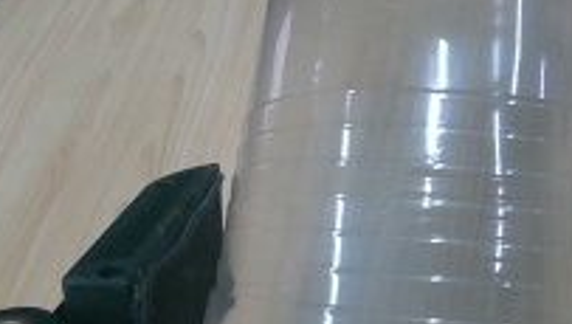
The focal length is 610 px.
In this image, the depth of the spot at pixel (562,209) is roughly 64 millimeters.
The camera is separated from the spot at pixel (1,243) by 338 millimeters.
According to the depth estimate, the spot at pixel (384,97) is 71 millimeters from the camera.
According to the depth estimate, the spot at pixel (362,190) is 68 millimeters from the camera.
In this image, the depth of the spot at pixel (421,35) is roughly 73 millimeters.
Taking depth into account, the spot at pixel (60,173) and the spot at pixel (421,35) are 311 millimeters apart.
